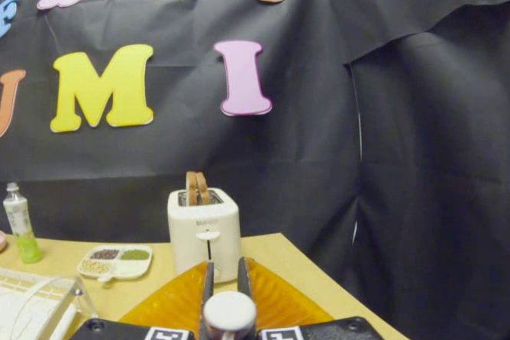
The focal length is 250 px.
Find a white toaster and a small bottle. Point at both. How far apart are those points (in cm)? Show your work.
White toaster: pixel (205, 224), depth ≈ 38.7 cm
Small bottle: pixel (32, 254), depth ≈ 40.4 cm
Gap in the image plane ≈ 45.0 cm
Depth gap = 40.4 - 38.7 = 1.7 cm
Straight-line distance = √(gap in the image plane² + depth gap²) = √(45.0² + 1.7²) = 45.0 cm
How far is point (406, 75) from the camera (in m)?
0.526
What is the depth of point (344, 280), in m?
0.817
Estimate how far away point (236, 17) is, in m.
0.769
